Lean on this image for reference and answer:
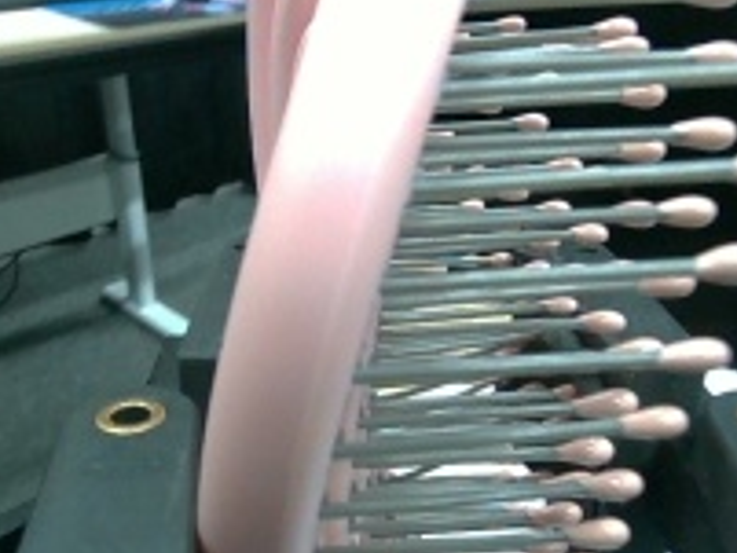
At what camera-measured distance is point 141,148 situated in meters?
2.27

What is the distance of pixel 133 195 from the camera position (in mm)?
1740

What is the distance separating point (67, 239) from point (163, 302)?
470 mm

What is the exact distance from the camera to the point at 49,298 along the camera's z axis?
198.1 centimetres

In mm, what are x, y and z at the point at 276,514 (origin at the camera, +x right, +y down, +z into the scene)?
(-7, 19, 63)

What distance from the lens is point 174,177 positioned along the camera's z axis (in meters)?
2.38

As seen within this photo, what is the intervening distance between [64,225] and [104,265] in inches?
15.56

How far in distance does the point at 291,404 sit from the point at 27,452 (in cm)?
154.9

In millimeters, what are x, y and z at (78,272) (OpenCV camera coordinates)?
(-765, -8, 2089)

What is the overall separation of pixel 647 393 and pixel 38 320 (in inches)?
77.64

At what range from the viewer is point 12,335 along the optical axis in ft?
5.93

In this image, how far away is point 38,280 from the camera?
6.687ft

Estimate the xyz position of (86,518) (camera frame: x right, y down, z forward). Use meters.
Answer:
(-0.023, 0.020, 0.063)

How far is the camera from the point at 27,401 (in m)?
1.59

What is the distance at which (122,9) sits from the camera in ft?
4.39

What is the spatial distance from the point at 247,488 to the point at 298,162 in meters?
0.03

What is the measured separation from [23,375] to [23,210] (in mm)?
348

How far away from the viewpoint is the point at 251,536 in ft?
0.21
